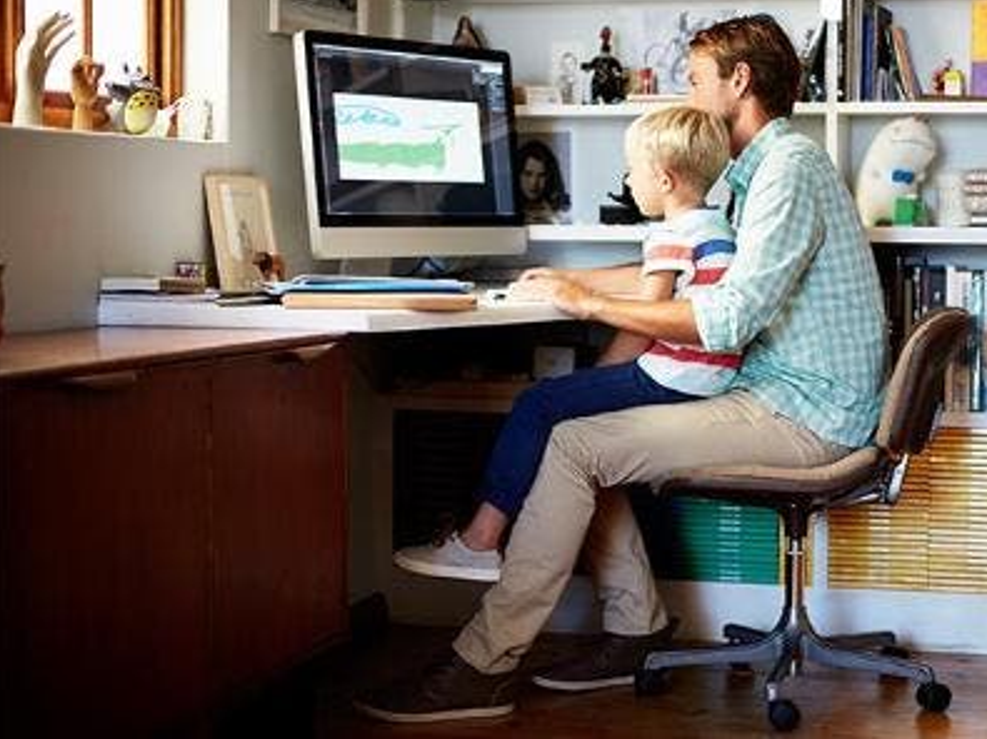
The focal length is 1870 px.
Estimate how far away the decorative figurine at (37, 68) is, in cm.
316.6
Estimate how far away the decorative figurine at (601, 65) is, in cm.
423.4
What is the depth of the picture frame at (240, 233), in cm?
364.1
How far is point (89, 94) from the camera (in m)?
3.31
